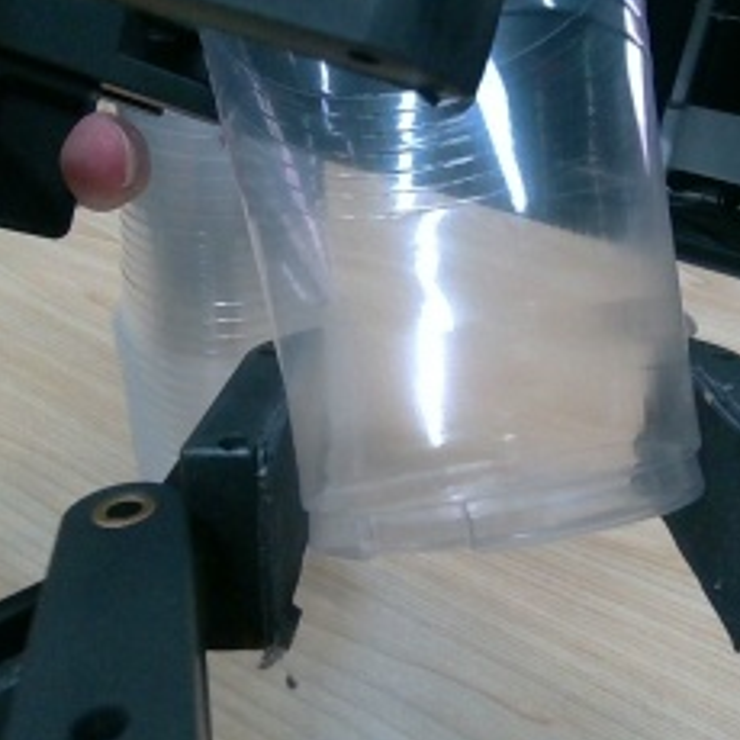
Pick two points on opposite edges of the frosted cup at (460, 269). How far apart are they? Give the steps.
Physical span ≈ 4.8 cm
Edge pixels: (273, 305), (668, 231)
Span in pixels = √((668 - 273)² + (305 - 231)²) = 402 px
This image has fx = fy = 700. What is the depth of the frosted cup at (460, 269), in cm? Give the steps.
Depth = focal length × physical span / span in pixels = 700 × 4.8 / 402 = 8.4 cm
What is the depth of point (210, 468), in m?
0.070
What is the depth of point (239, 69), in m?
0.077
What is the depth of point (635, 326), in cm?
8.0
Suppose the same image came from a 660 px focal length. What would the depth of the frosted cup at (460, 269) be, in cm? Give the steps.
Depth = focal length × physical span / span in pixels = 660 × 4.8 / 402 = 7.9 cm
